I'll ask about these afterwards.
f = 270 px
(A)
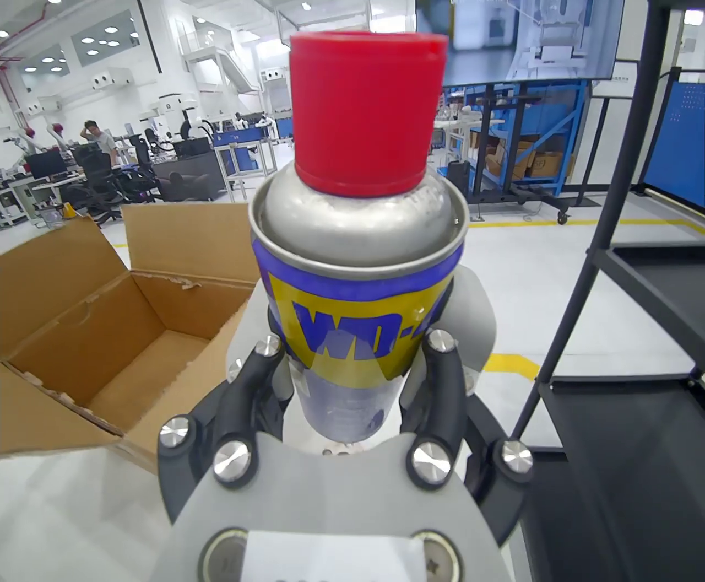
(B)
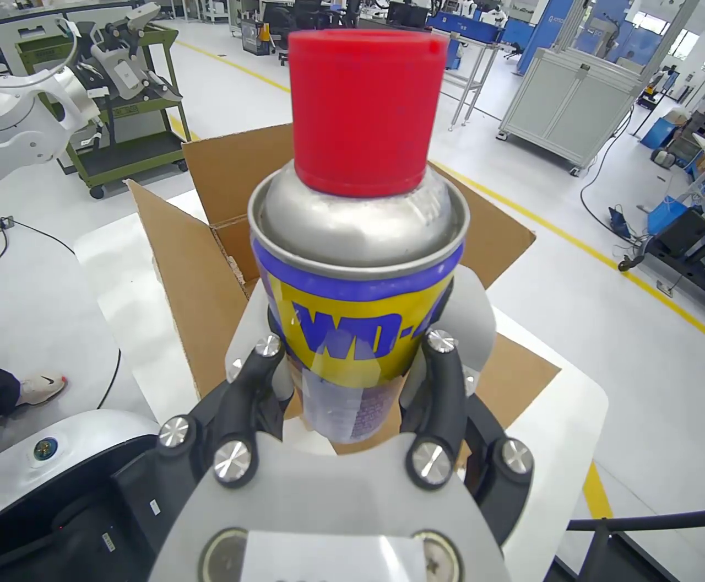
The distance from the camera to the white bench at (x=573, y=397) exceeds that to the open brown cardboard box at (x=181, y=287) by 21.6 cm.
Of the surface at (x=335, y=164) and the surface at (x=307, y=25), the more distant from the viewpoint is the surface at (x=307, y=25).
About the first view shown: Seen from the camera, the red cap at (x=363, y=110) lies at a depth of 5.1 cm.
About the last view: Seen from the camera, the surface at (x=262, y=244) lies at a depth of 6.9 cm.
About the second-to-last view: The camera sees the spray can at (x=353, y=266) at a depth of 6.3 cm.
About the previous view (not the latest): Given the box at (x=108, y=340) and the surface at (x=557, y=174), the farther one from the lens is the surface at (x=557, y=174).
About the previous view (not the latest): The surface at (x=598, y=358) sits 102.3 cm from the camera.
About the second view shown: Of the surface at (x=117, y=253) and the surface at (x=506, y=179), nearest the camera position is the surface at (x=117, y=253).
